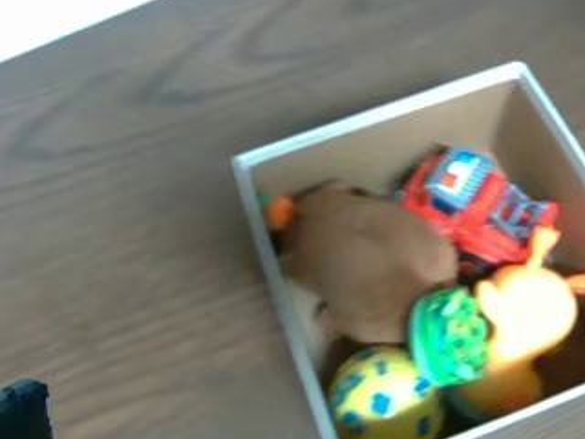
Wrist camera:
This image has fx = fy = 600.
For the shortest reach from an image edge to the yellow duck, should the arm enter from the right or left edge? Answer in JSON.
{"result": "right"}

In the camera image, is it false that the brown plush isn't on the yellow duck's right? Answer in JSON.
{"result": "no"}

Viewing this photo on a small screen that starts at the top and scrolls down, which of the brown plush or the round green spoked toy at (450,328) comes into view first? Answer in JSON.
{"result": "the brown plush"}

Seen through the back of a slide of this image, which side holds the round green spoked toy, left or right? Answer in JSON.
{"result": "left"}

